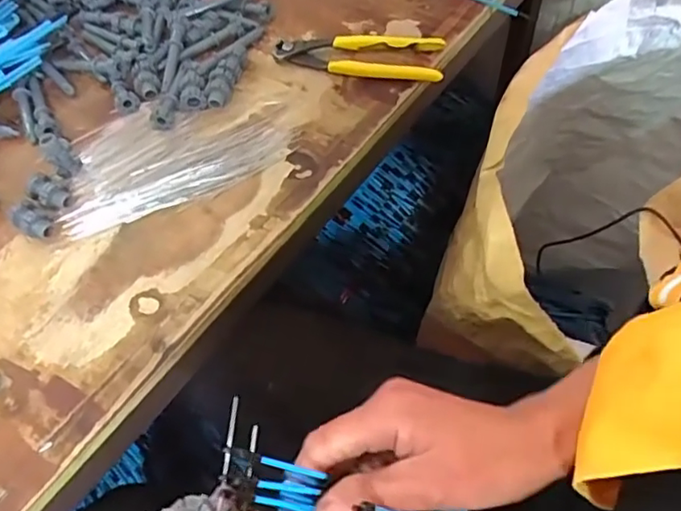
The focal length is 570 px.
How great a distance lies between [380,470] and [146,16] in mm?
521

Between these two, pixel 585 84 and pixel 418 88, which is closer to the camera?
pixel 418 88

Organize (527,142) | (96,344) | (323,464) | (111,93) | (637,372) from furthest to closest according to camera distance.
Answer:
(527,142) > (111,93) > (96,344) > (323,464) > (637,372)

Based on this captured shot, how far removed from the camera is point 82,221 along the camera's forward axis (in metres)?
0.476

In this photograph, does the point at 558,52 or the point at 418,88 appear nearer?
the point at 418,88

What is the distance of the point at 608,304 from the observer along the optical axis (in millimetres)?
1133

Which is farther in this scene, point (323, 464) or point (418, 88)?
point (418, 88)

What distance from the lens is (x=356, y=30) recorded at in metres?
0.587

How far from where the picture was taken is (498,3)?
1.942ft

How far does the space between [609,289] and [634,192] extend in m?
0.272

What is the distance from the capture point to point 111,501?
0.489 metres

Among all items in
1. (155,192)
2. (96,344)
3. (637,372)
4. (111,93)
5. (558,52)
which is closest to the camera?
(637,372)

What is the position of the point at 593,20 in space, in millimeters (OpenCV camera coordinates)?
(281, -261, 614)

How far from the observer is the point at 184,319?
1.379 feet

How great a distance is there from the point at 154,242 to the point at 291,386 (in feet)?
0.542

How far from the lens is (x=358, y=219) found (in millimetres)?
933

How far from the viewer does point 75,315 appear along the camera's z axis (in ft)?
1.424

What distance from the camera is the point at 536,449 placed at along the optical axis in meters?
0.290

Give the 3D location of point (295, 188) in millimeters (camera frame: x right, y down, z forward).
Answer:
(-38, -57, 477)

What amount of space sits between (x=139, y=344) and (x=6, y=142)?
26.3 centimetres

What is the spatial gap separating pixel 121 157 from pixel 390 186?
1.586 feet

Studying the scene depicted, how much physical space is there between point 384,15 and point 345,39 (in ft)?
0.247

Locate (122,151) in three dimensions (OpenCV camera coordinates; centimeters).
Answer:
(-20.0, -9.6, 52.0)
